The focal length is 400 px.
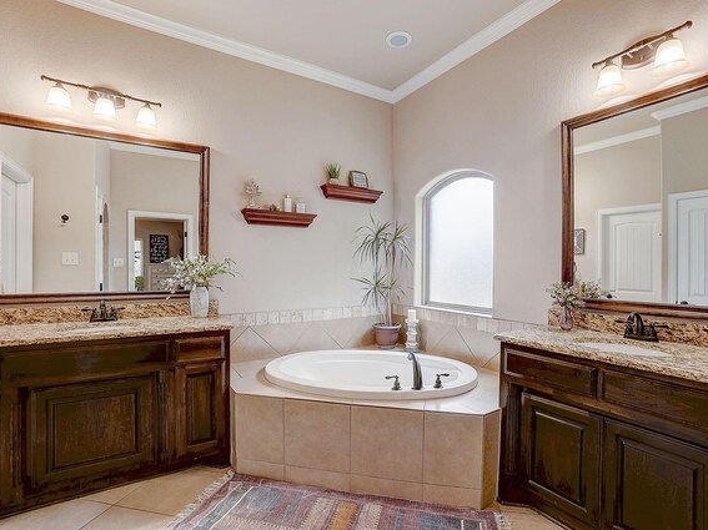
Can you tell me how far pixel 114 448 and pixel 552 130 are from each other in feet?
10.7

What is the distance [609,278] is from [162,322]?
2.74m

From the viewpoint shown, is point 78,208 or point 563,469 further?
point 78,208

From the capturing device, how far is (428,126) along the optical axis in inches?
139

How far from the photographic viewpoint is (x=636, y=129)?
2.09 meters

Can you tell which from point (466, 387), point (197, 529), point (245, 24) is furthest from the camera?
point (245, 24)

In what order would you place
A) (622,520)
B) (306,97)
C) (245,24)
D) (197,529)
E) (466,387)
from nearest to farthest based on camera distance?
(622,520), (197,529), (466,387), (245,24), (306,97)

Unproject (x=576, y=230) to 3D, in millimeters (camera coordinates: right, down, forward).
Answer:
(1350, -213, 2361)

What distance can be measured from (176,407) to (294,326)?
1.17 meters

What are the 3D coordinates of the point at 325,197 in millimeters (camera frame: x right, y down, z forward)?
(-251, -602, 3578)

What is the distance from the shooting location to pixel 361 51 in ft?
10.4

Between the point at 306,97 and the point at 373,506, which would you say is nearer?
the point at 373,506

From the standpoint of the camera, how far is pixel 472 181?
3279 millimetres

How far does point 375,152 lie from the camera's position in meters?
3.86

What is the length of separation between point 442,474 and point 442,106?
2788mm

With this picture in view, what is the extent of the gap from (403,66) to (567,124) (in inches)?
61.9

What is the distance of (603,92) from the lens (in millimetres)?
2150

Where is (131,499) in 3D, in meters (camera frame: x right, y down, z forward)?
(-1.22, 1.29, 2.26)

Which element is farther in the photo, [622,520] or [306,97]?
[306,97]

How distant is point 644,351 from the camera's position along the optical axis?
1773 mm

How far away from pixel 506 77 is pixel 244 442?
9.89 feet

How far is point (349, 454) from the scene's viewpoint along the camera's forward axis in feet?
7.46

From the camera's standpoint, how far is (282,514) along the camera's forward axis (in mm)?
2074
